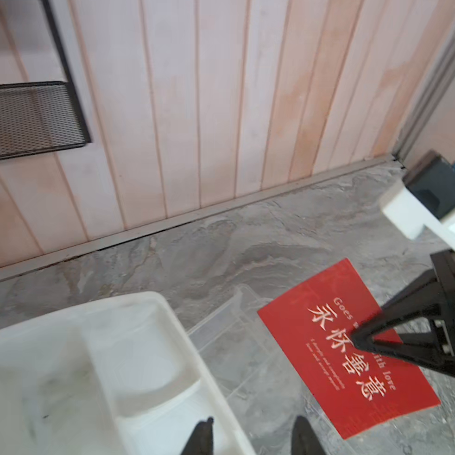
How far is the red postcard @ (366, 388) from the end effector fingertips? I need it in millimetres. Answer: ~185 mm
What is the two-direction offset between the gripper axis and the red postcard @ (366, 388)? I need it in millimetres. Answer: right by 91 mm / down by 113 mm
